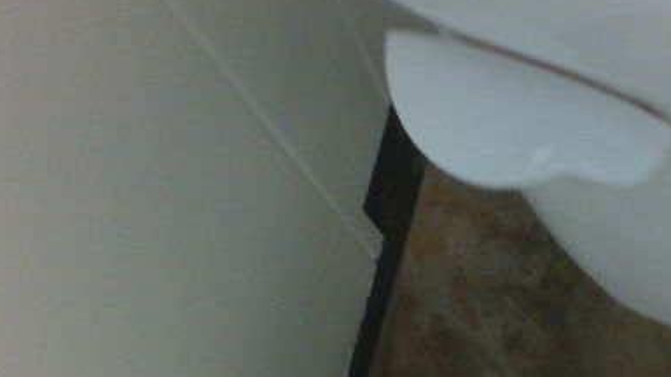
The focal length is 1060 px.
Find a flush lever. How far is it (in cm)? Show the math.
Position in the image: (525, 119)
Endpoints: (386, 83), (649, 176)
Apparent size = sqrt((649 - 386)**2 + (176 - 83)**2) = 279 px
True size ~ 6.8 cm
Depth = focal length * true size / apparent size = 1060 * 6.8 / 279 = 25.8 cm
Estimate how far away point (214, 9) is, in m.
0.510
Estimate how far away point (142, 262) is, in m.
0.497
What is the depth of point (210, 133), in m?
0.532
